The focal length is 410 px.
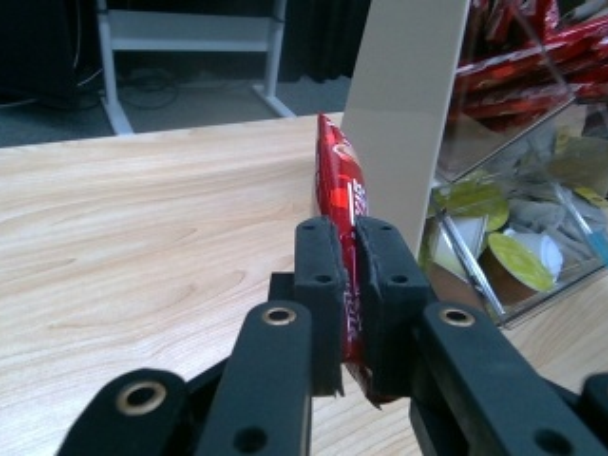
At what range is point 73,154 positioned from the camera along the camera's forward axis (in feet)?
1.35

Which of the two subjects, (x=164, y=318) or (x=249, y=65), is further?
(x=249, y=65)

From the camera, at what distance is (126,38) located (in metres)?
1.63

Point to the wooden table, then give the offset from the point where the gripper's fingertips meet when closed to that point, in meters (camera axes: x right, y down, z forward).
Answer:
(90,238), offset (-0.183, 0.001, 0.220)

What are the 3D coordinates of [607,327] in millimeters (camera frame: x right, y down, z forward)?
(272, 90, 369)

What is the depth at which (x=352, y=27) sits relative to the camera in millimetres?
2380

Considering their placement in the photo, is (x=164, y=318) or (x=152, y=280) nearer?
(x=164, y=318)

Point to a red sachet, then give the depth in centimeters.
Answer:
(339, 185), 12.7 centimeters

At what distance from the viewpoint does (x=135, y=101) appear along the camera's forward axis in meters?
1.83

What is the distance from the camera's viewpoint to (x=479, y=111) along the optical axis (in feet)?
0.72

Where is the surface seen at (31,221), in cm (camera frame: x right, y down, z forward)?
(-22.4, -0.5, 33.5)

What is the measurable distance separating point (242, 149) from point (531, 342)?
1.145 feet

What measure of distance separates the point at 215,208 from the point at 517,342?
288mm

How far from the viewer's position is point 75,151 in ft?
1.37

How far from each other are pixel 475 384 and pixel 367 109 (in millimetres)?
245

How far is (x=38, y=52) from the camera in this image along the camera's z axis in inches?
53.58

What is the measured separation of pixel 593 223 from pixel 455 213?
0.16 meters

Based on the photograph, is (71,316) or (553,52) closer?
(553,52)

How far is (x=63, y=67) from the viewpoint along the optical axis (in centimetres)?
138.8
